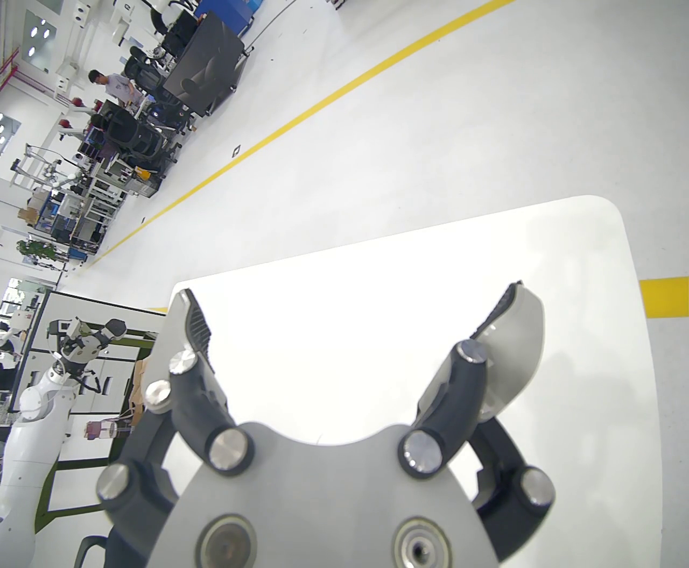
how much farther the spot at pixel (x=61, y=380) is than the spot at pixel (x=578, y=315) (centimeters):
30
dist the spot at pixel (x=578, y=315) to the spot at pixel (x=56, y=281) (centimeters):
775
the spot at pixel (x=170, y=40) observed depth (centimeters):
256
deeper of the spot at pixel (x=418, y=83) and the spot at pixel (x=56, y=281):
spot at pixel (x=56, y=281)
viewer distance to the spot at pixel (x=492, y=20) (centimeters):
110
